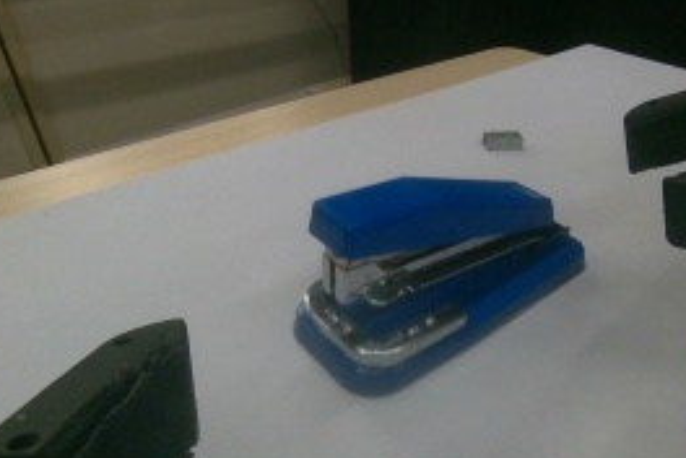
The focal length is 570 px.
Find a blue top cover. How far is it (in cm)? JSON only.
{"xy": [411, 212], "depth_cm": 19.2}
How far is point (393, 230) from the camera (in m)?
0.19
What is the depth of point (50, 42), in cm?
117.8
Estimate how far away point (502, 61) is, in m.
0.58
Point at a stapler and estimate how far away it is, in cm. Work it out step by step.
Location: (450, 248)
Edge pixels: (296, 337), (522, 188)
Apparent span = √((522 − 296)² + (337 − 188)²) = 271 px
Physical span ≈ 11.1 cm
Distance from the camera = focal length × physical span / apparent span = 570 × 11.1 / 271 = 23.3 cm
